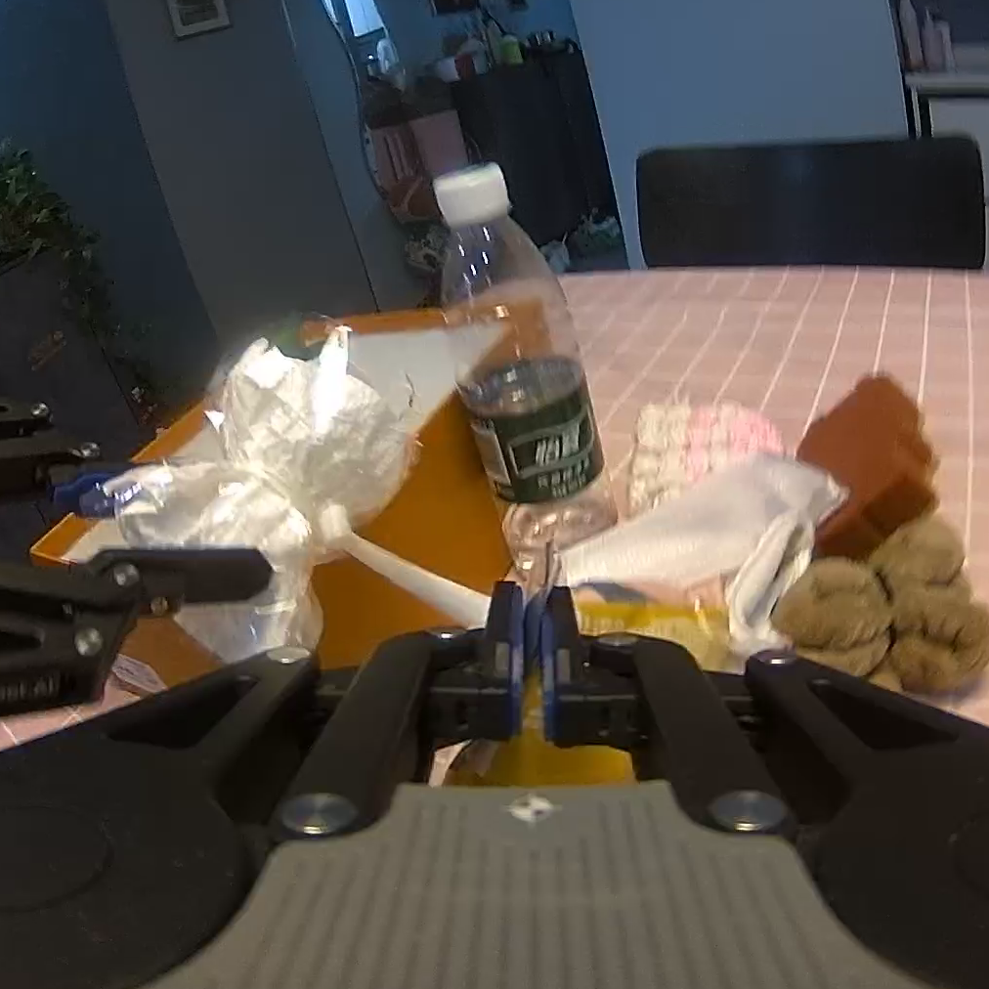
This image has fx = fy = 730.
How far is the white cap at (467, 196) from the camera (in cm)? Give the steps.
Real size ≈ 3.3 cm
Edges: (438, 204), (506, 187)
Size in pixels = √((506 − 438)² + (204 − 187)²) = 70 px
Depth = focal length × real size / size in pixels = 730 × 3.3 / 70 = 34.4 cm
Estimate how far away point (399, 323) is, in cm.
55.4
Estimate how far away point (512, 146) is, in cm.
308.9
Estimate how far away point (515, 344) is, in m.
0.352
